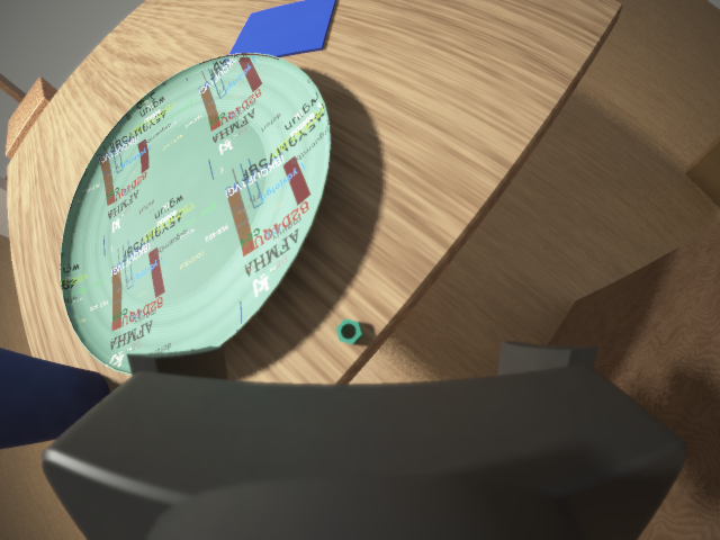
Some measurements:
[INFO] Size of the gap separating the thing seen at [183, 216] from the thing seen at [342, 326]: 4 cm
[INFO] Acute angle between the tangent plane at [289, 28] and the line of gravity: 90 degrees
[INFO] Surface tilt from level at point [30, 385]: 84 degrees
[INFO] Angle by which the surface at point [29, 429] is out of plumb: 6 degrees
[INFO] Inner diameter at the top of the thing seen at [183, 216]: 28 cm
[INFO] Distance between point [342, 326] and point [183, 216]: 15 cm
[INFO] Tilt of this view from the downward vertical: 19 degrees
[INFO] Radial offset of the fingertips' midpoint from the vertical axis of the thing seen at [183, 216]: 21 cm
